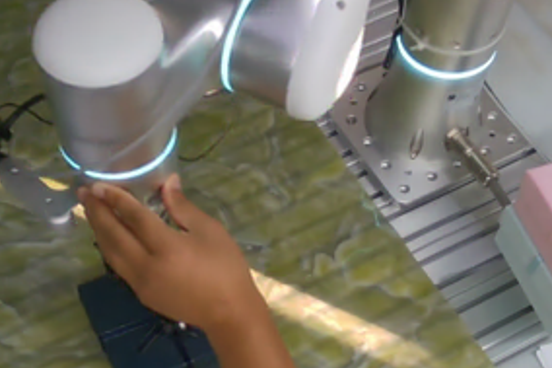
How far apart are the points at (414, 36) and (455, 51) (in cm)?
5.4
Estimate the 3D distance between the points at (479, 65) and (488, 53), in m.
0.02
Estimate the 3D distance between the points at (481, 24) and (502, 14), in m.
0.03
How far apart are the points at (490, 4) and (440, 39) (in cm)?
7.4
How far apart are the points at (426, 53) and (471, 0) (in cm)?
10.0
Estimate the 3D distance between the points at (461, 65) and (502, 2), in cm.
9.5
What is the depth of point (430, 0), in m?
1.04
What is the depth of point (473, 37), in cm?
105.8
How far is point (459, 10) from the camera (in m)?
1.02
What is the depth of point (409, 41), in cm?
110.9
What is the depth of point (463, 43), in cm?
106.5
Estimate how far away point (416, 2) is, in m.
1.06
